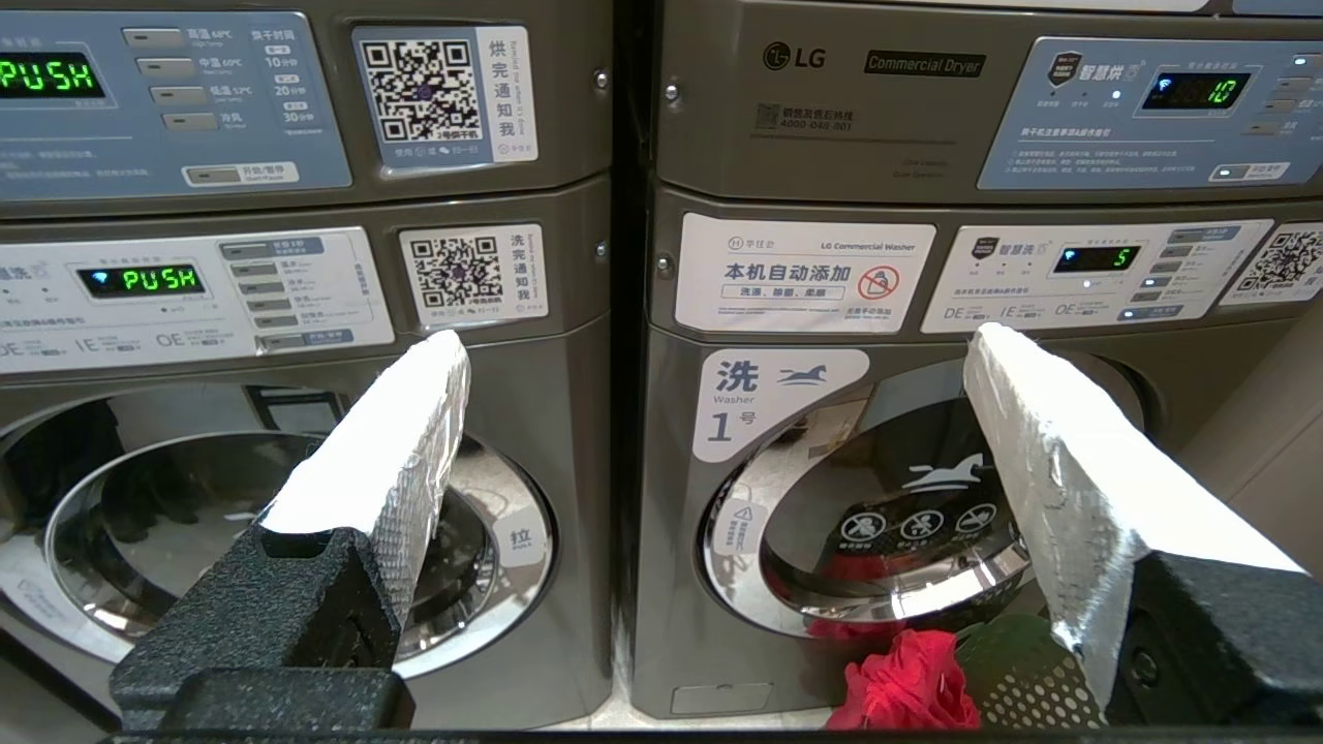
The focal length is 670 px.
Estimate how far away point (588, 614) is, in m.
0.91
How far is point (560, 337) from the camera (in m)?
0.57
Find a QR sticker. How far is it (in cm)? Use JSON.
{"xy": [420, 70], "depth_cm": 40.2}
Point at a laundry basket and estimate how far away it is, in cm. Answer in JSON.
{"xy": [1026, 688], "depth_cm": 103.9}
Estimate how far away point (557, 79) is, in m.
0.43
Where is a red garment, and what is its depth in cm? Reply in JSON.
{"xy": [906, 683], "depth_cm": 89.8}
